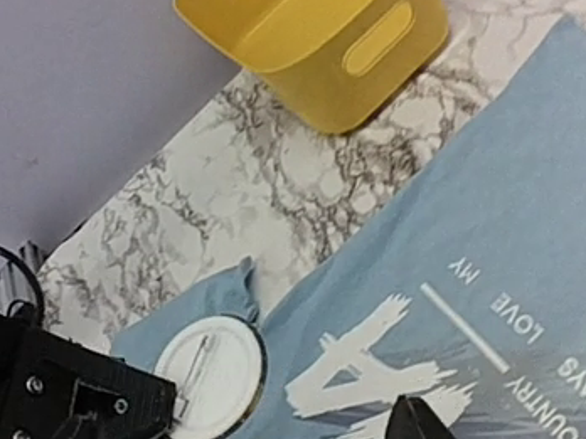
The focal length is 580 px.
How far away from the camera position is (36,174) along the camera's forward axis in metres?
0.723

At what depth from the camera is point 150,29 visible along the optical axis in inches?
27.37

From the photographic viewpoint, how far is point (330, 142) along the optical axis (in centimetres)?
56.8

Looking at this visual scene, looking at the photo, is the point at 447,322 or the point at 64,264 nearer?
the point at 447,322

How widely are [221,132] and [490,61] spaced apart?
316 millimetres

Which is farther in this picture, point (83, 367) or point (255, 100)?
point (255, 100)

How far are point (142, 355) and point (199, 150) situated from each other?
251mm

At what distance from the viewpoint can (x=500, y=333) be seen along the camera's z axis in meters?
0.383

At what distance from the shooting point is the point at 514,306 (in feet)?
1.273

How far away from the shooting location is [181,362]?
174mm

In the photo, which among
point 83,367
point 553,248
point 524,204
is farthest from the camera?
point 524,204

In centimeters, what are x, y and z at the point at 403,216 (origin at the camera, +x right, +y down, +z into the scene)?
(9.1, -0.2, 47.4)

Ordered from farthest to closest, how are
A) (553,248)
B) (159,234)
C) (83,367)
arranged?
1. (159,234)
2. (553,248)
3. (83,367)

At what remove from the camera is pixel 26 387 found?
190mm

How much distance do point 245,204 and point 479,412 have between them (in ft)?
1.038

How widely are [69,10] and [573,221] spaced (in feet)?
1.921

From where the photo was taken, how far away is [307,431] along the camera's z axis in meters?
0.418

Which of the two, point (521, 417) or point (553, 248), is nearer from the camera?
point (521, 417)

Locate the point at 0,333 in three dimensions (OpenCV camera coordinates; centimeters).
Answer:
(-10.8, 4.6, 19.7)

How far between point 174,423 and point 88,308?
1.657 ft

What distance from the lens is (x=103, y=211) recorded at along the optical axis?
71.2 cm

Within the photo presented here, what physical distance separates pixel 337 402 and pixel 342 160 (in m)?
0.230

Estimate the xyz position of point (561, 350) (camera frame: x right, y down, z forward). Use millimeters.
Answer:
(179, 90, 355)
